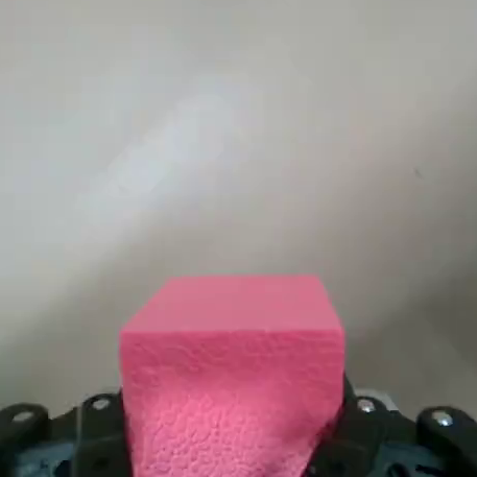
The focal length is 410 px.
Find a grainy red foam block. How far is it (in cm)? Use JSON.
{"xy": [234, 359], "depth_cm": 10.7}
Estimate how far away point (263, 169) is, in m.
0.350
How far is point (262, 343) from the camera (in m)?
0.108
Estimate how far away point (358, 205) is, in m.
0.339
